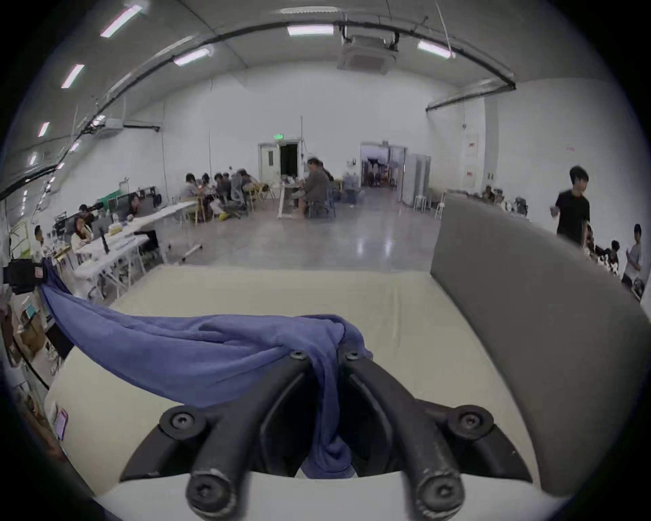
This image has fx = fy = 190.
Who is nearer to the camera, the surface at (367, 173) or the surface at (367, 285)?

the surface at (367, 285)

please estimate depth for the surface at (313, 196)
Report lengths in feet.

11.9 feet

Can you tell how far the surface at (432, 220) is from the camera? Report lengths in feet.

14.6 feet

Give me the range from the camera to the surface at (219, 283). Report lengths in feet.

3.2 feet

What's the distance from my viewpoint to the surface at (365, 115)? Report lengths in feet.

17.1 feet

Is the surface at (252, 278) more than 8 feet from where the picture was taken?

no

